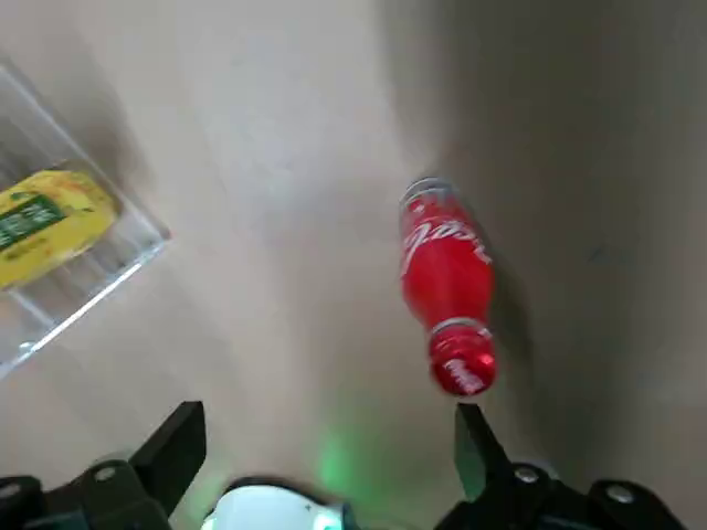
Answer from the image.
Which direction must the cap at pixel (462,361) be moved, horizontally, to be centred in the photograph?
left
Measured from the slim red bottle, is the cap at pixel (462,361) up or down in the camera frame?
down
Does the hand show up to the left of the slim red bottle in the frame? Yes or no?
yes
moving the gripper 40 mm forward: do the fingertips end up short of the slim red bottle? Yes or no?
yes
